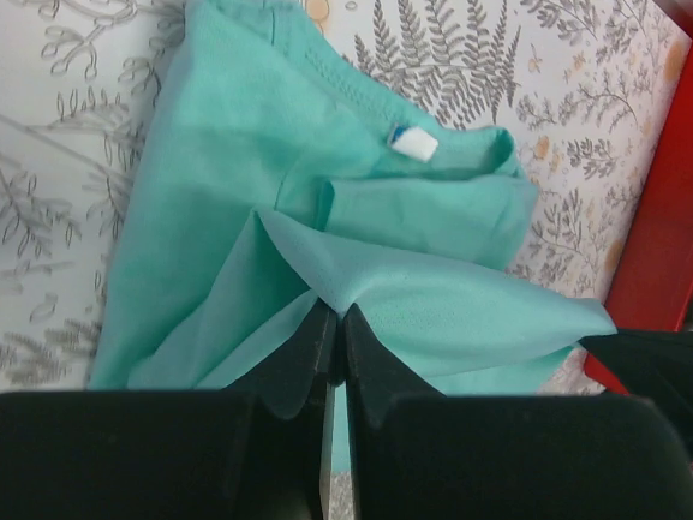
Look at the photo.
> please estimate depth for point x=401, y=57
Roughly is fine. Don't use digits.
twenty-four centimetres
> Is point x=126, y=203 set back farther from the camera than point x=670, y=420? Answer yes or no.
no
> Compare the depth of point x=368, y=113 and point x=479, y=124. Which is farther?
point x=479, y=124
> I need the depth offset of point x=502, y=143 relative to point x=67, y=291, please. Roughly is fine. Don't use digits.
fourteen centimetres
> how far point x=67, y=291 from point x=502, y=143
Roughly is fine. Don't use digits.
twenty-six centimetres
